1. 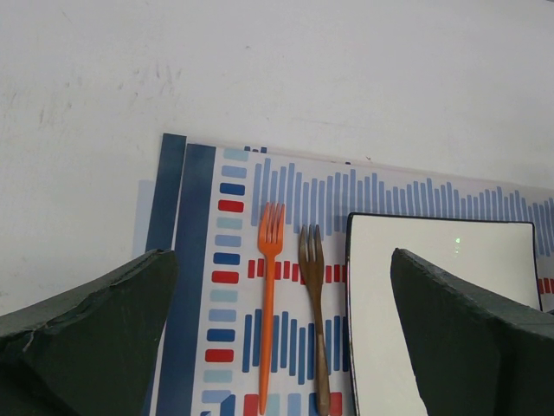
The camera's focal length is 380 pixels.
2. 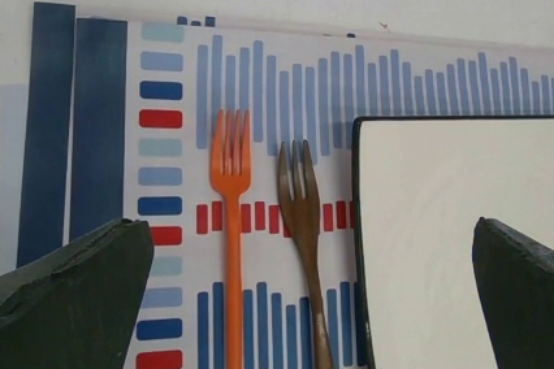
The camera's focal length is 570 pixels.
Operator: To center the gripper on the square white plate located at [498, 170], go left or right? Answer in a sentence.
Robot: To grasp the square white plate located at [498, 170], the jaws have to slide right.
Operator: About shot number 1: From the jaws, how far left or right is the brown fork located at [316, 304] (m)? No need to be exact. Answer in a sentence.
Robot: The arm's lateral step to align the jaws with the brown fork located at [316, 304] is 0.03 m right.
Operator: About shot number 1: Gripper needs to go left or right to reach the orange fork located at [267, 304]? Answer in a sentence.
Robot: To line up with the orange fork located at [267, 304], the gripper must shift left.
